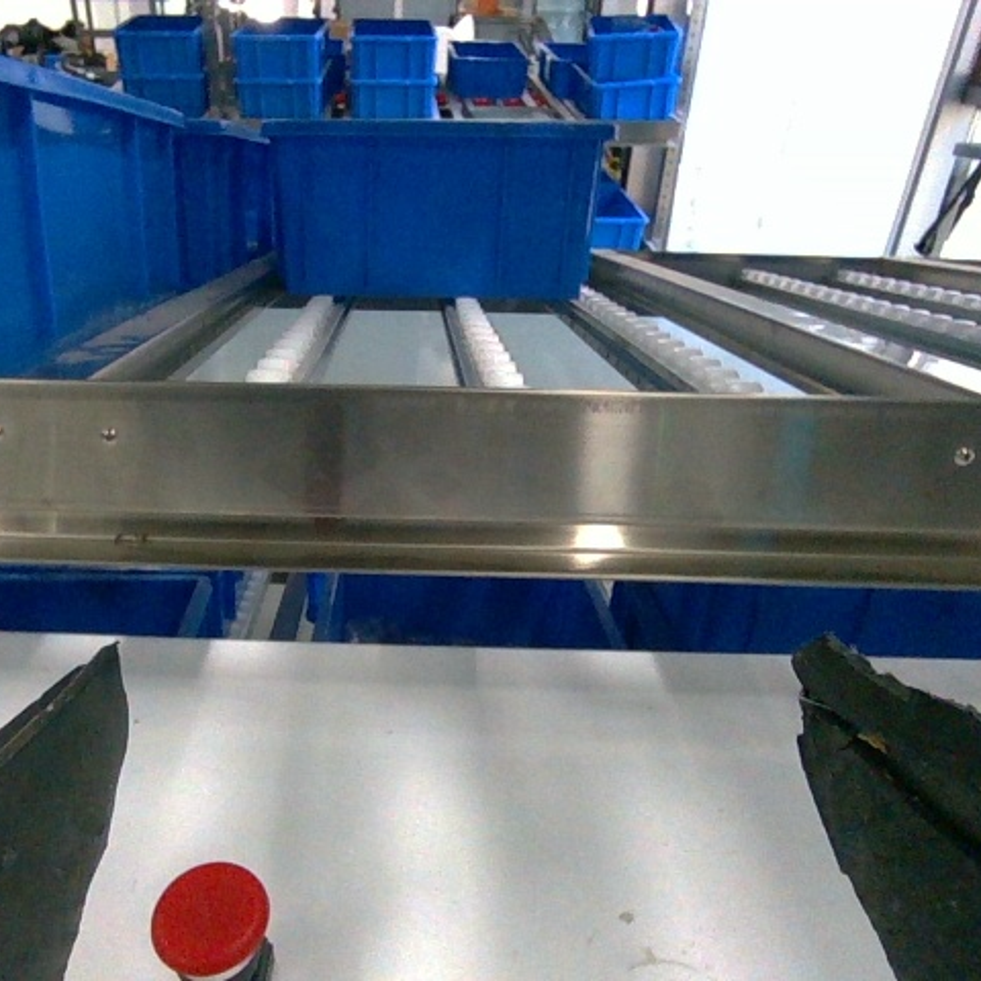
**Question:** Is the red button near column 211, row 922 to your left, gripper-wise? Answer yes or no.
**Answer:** Yes

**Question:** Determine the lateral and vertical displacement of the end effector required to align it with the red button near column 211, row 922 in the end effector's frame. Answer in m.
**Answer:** 0.060 m left / 0.172 m down

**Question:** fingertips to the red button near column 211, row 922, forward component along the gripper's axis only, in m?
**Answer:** Approx. 0.079 m

